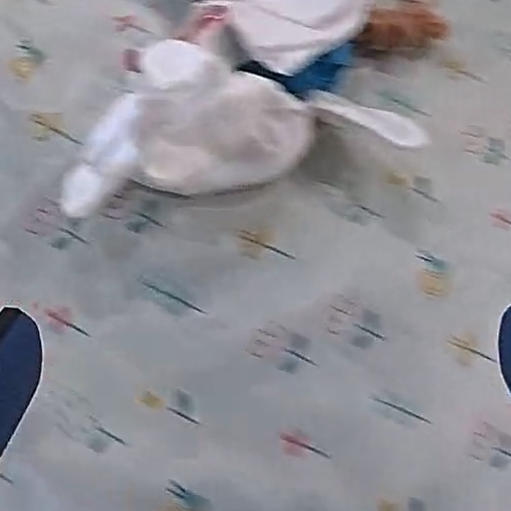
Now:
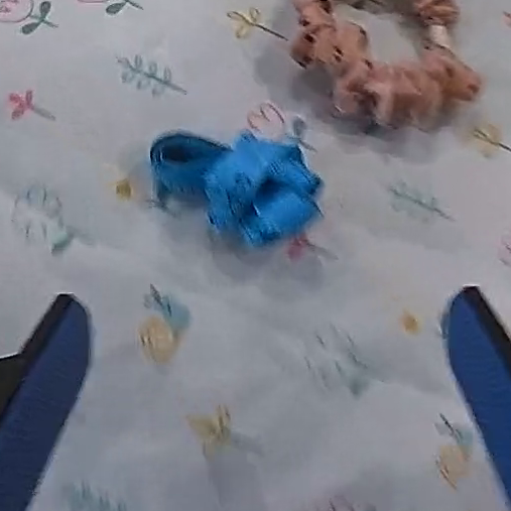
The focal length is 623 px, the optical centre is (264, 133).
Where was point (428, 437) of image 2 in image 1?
[416, 271]
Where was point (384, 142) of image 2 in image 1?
[380, 68]
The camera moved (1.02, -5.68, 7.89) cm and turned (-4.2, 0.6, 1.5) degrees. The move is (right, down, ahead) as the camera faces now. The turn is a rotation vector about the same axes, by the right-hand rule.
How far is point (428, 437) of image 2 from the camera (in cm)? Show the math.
Same point in image 1: (416, 271)
Lens distortion: too large to triangulate
Depth ~ 17.0 cm
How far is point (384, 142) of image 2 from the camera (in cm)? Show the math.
Same point in image 1: (380, 68)
Lens distortion: small
Corrected for the turn = (380, 68) rotated by (4.2, -0.6, -1.5) degrees = (372, 19)
Shift in y = 19 - 142 = -123 px
Pixels from centre = 19 - 133 = -114 px
Depth = (focal length * move down - pixels from centre * move ahead) / shift = (623 * (-5.68) - (-114) * 7.89) / (-123) = (-3538.64 - (-899.46)) / (-123) = -2639.18 / (-123) = 21.5 cm
